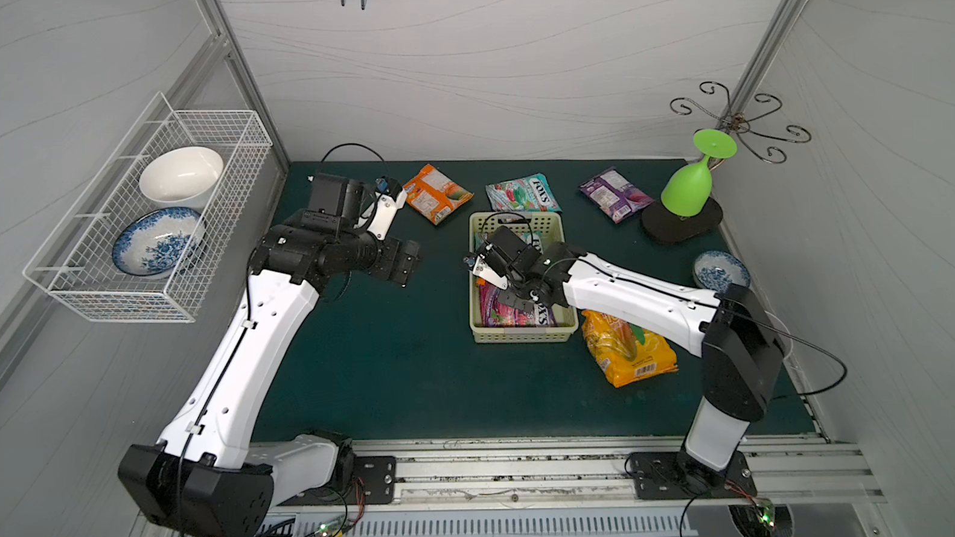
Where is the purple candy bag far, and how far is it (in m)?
(616, 195), 1.150 m
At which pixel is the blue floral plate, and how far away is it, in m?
(153, 243), 0.657 m
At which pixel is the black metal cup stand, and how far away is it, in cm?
(731, 124), 88.0 cm
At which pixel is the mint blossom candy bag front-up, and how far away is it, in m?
(534, 192), 1.153 m
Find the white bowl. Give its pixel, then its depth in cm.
(186, 173), 73.4 cm
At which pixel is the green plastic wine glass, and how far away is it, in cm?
(686, 191), 87.0 cm
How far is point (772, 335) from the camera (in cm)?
56.9
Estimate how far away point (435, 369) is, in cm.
87.1
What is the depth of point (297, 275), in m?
0.47
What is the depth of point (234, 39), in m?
0.96
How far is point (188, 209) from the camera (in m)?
0.66
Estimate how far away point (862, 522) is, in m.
0.72
